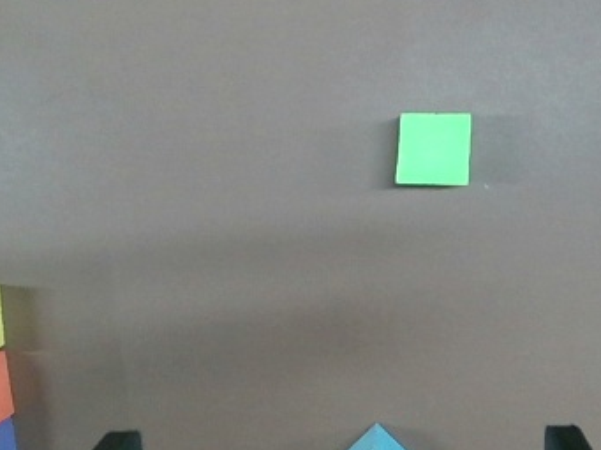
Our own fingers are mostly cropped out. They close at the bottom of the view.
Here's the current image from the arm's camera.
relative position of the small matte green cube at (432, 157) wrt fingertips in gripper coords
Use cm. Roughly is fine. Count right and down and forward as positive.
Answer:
[5, -4, 40]
